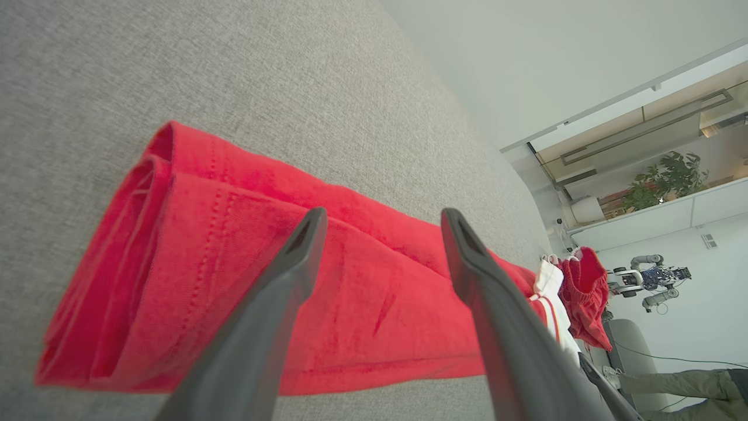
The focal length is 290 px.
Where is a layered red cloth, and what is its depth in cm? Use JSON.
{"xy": [582, 293], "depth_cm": 41.2}
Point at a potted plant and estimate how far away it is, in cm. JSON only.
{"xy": [674, 179], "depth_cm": 323.7}
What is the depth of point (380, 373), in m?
0.147
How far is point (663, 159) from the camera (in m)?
3.213
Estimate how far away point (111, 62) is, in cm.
10.4
